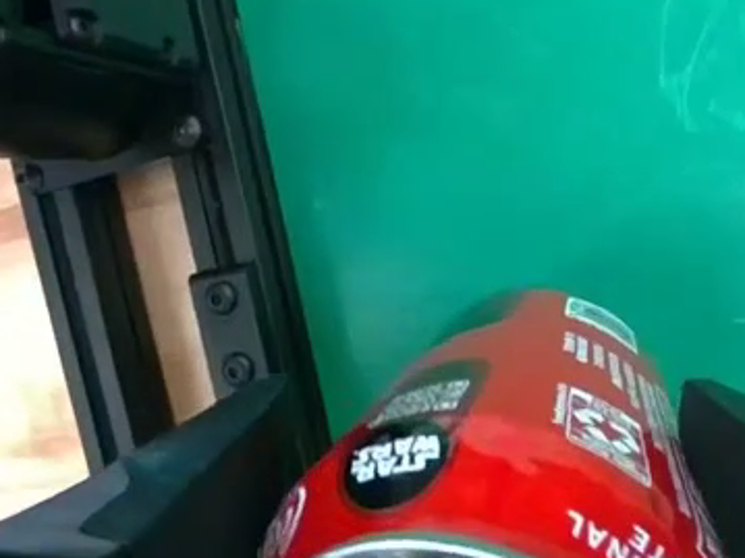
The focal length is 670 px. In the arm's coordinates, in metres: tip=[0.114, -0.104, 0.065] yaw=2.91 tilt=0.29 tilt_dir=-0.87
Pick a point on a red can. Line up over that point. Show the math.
Red can: pixel (513, 480)
Spot straight below the gripper: (487, 405)
Offset right in the image ≈ 0.008 m
Offset up in the image ≈ 0.005 m, ignoring height (the point only appears below the landing spot because of the viewpoint)
Image right, in the arm's axes = (cos(yaw), sin(yaw)) = (cos(2.91), sin(2.91)) = (-0.973, 0.230)
Image up, in the arm's axes = (-sin(yaw), cos(yaw)) = (-0.230, -0.973)
Move = offset right × image right + offset up × image up = 0.008 × (-0.973, 0.230) + 0.005 × (-0.230, -0.973) = (-0.009, -0.003) m
New position = tip + move = (0.114, -0.104) + (-0.009, -0.003) = (0.105, -0.107) m
Distance to move = √((-0.009)² + (-0.003)²) = 0.009 m
Lined up already (within 0.02 m)? 0.009 < 0.02, so yes
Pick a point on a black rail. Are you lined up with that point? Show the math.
Black rail: pixel (243, 264)
Spot straight below the gripper: (487, 405)
Offset right in the image ≈ -0.073 m
Offset up in the image ≈ 0.014 m
Image right, in the arm's axes = (cos(yaw), sin(yaw)) = (cos(2.91), sin(2.91)) = (-0.973, 0.230)
Image up, in the arm's axes = (-sin(yaw), cos(yaw)) = (-0.230, -0.973)
Move = offset right × image right + offset up × image up = -0.073 × (-0.973, 0.230) + 0.014 × (-0.230, -0.973) = (0.068, -0.030) m
New position = tip + move = (0.114, -0.104) + (0.068, -0.030) = (0.182, -0.134) m
Distance to move = √(0.068² + (-0.030)²) = 0.074 m
Lined up (within 0.02 m)? 0.074 ≥ 0.02, so no
